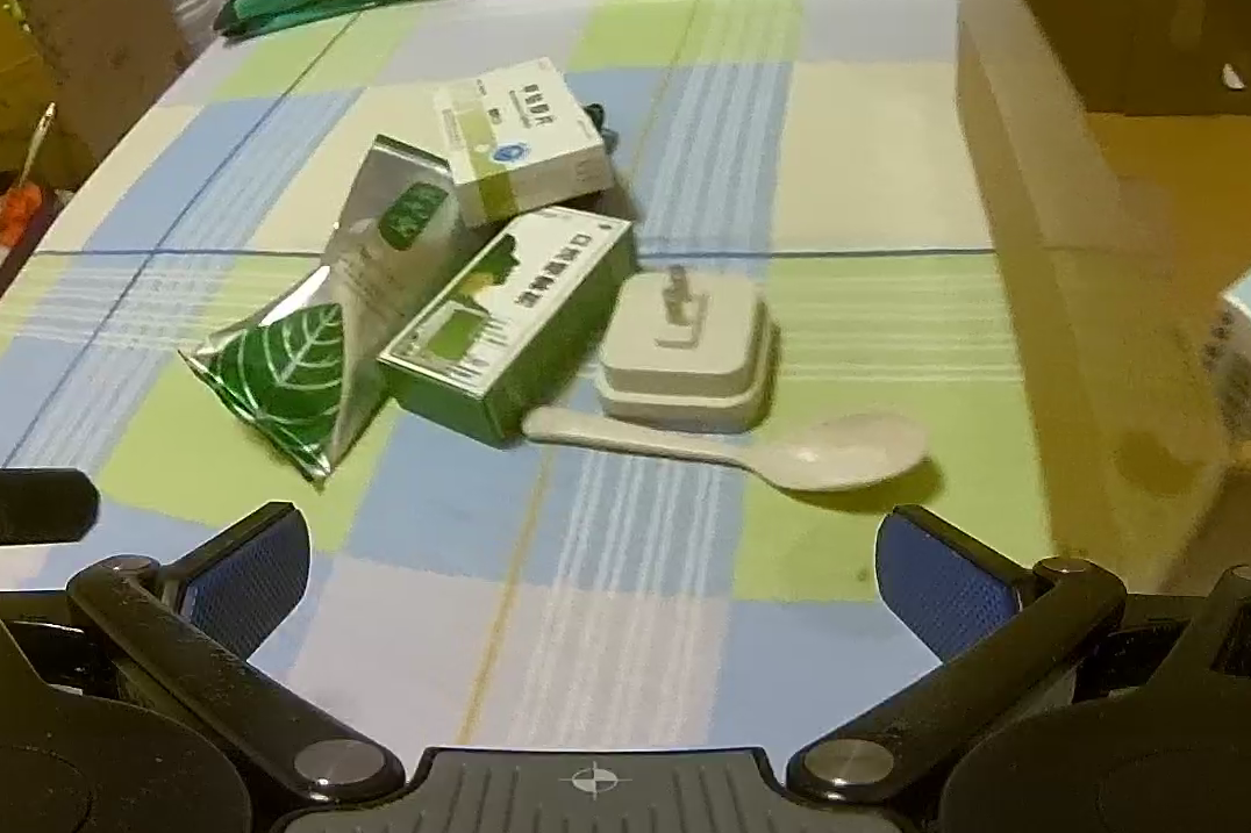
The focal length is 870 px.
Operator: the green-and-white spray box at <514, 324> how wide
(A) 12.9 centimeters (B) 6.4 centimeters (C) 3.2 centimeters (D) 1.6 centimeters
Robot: (B) 6.4 centimeters
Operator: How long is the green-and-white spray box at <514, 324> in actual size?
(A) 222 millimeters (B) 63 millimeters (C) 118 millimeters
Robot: (C) 118 millimeters
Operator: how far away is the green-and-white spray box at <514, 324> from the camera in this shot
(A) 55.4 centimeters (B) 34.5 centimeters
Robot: (B) 34.5 centimeters
